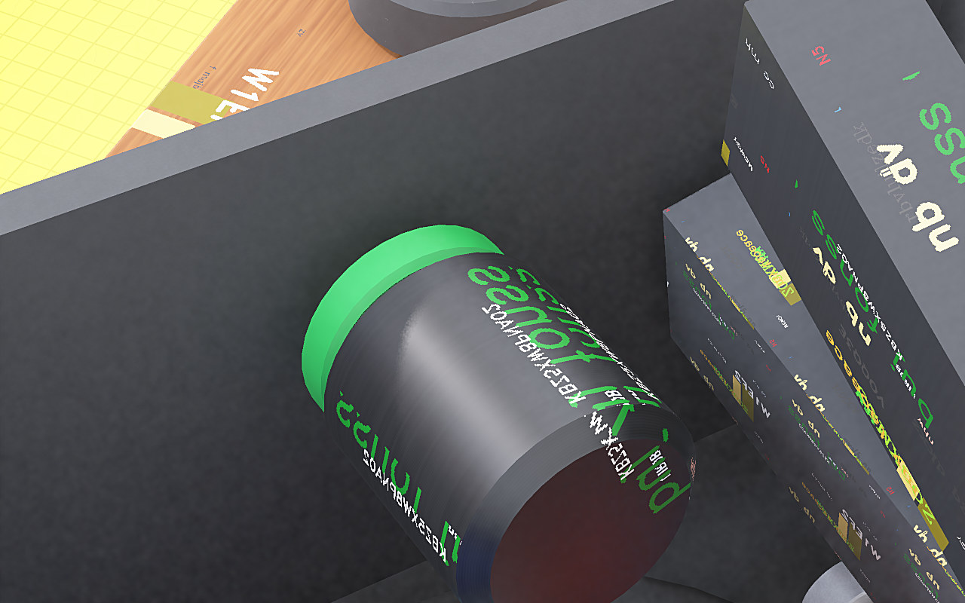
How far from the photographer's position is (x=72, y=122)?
85.21 inches

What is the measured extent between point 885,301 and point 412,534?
13.1 cm

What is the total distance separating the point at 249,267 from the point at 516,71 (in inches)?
3.52

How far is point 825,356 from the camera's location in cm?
58.0

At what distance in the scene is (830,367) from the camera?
579mm

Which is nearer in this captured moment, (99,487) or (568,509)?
(568,509)

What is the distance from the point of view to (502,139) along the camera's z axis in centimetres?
58.6

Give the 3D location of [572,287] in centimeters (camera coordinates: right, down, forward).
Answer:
(2.8, -0.4, 65.2)

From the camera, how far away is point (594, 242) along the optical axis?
0.64 m

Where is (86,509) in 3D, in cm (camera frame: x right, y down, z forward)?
(-11.3, 5.9, 60.2)

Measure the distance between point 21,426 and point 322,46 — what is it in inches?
14.45

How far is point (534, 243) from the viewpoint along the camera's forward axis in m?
0.63

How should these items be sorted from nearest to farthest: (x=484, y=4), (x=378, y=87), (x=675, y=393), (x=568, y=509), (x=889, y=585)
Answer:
1. (x=568, y=509)
2. (x=378, y=87)
3. (x=889, y=585)
4. (x=675, y=393)
5. (x=484, y=4)

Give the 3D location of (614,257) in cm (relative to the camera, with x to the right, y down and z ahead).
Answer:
(4.1, -1.4, 65.2)

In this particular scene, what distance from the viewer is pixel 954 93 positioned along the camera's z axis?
0.48 metres

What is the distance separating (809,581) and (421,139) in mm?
241

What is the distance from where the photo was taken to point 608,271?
656mm

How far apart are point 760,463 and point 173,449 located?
0.24 metres

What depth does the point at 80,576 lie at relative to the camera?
0.62 metres

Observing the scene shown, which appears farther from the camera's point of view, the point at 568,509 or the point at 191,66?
the point at 191,66

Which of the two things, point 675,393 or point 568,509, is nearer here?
point 568,509

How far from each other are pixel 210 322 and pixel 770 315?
0.15 m

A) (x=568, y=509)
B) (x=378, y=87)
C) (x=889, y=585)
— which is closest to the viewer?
(x=568, y=509)
